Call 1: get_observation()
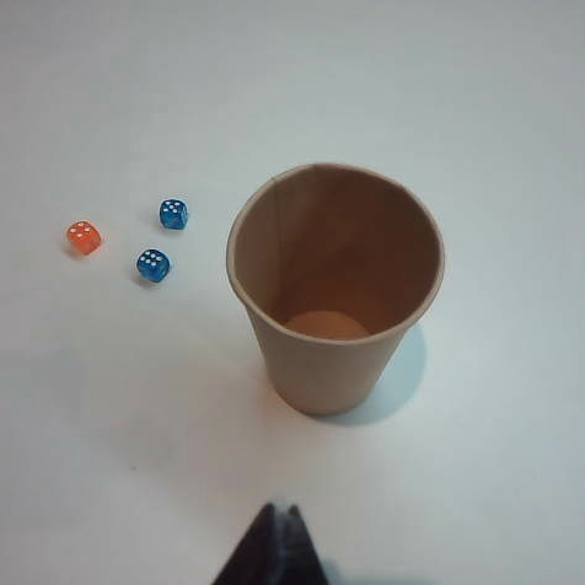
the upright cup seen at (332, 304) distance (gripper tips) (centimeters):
18.5
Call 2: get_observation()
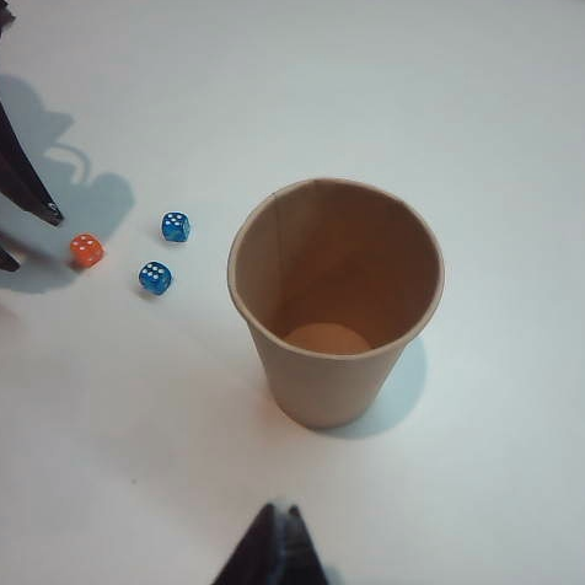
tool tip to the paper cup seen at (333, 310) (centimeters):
18.1
